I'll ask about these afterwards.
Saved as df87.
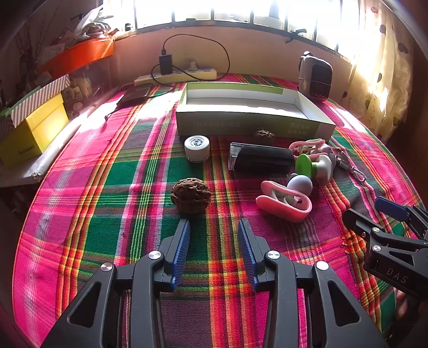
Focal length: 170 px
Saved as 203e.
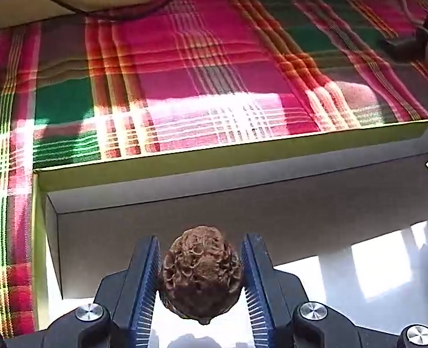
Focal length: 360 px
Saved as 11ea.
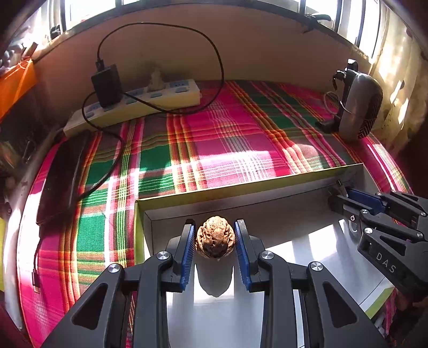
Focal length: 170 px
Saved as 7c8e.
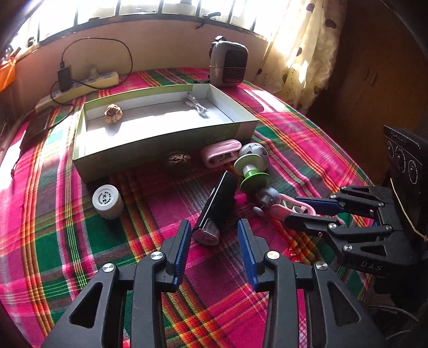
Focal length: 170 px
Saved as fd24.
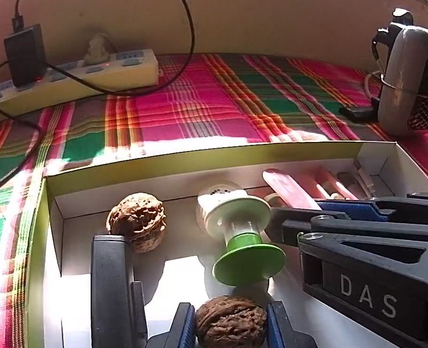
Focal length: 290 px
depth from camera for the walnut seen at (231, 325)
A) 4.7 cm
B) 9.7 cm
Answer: B
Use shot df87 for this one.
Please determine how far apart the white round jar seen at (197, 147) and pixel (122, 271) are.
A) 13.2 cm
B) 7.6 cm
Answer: A
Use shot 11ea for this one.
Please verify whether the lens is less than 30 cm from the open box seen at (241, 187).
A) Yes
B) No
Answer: A
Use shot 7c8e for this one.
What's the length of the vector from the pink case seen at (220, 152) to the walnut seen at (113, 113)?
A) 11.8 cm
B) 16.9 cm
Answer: B
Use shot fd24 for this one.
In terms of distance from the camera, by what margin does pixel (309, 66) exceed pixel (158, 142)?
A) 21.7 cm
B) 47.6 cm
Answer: A
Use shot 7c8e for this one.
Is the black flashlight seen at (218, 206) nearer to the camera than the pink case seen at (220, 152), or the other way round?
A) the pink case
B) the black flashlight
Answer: B
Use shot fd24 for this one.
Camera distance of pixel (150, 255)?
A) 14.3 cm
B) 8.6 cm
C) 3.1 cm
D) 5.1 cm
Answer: A
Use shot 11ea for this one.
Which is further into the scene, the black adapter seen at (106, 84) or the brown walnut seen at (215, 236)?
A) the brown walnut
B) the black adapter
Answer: B
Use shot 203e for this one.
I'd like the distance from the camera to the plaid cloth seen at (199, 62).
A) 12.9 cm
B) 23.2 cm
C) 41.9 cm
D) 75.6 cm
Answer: B
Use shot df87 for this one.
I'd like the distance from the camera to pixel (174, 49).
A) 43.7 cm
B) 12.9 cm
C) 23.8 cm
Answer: A
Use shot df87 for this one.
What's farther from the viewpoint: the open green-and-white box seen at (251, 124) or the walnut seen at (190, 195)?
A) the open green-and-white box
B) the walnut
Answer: A
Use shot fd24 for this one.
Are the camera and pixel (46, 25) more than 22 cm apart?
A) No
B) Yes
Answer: B
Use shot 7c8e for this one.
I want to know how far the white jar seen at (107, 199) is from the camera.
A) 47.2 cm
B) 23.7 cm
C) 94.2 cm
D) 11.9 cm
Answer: D
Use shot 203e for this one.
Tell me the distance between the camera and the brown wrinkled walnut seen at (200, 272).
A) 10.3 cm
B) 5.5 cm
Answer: A
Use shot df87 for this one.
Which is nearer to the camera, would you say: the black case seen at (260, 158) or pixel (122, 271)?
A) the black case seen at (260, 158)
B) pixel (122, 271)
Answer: B
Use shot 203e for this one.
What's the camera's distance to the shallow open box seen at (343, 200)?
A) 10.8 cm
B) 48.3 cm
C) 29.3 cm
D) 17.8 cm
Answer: D
